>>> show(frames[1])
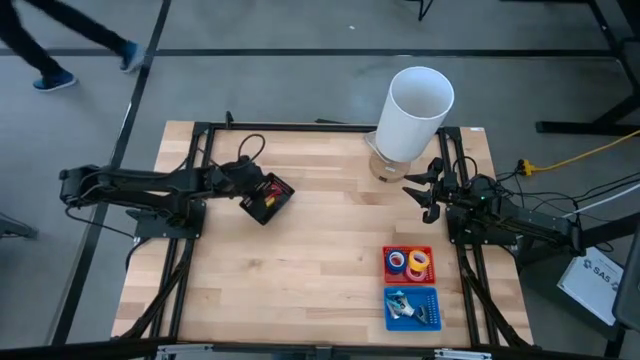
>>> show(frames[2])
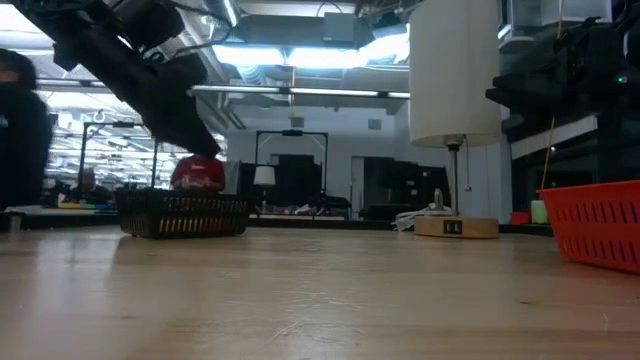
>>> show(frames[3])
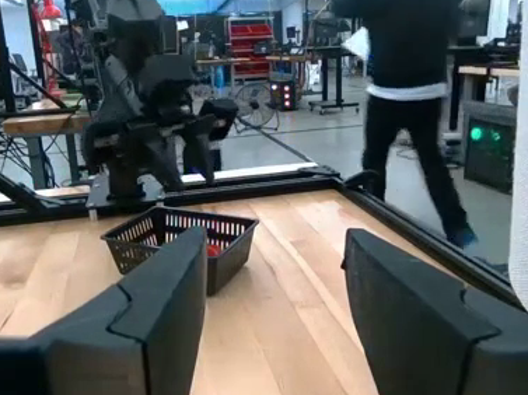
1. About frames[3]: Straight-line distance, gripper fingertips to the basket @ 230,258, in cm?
40.6 cm.
